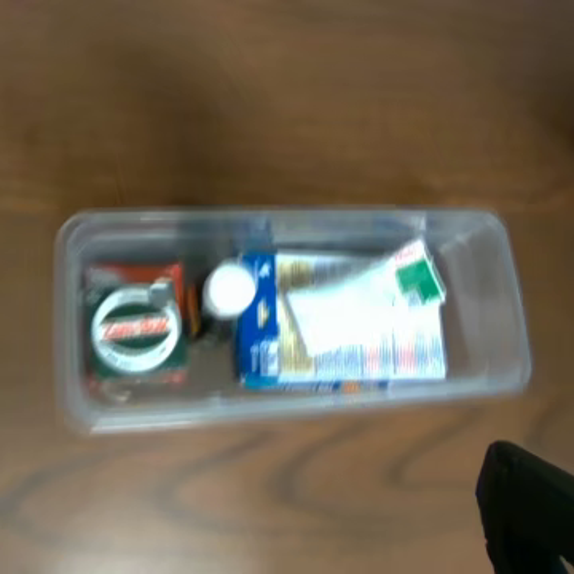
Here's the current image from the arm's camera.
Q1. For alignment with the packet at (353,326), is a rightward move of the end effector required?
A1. yep

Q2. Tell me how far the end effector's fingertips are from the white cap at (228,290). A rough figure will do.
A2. about 23 cm

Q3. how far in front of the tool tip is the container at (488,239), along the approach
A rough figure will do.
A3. about 30 cm

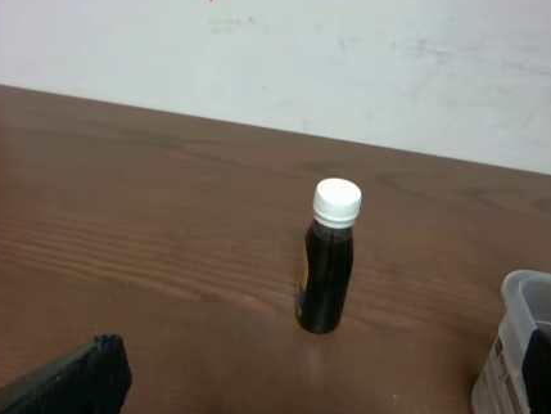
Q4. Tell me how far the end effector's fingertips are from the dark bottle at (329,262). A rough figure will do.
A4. about 18 cm

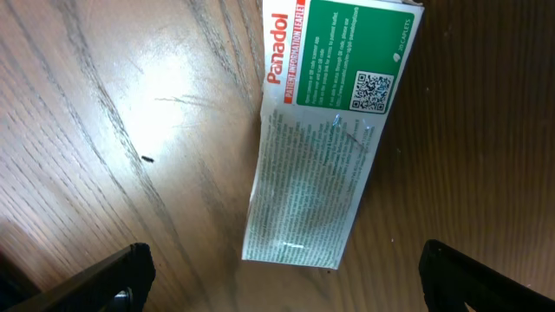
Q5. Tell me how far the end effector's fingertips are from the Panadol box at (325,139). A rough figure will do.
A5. about 5 cm

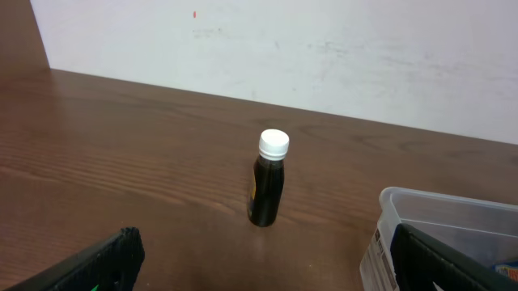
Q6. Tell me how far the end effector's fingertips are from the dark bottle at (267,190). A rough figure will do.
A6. about 18 cm

